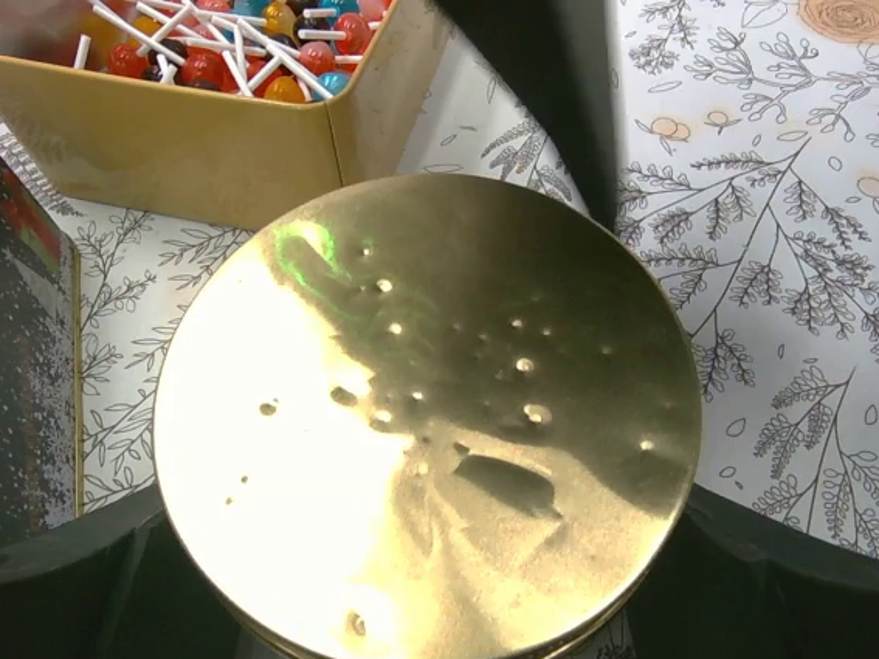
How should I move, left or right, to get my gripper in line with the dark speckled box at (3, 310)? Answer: Left.
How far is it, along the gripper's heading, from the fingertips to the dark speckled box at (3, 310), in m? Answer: Around 0.016 m.
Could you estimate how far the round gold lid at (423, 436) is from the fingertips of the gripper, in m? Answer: Around 0.064 m.
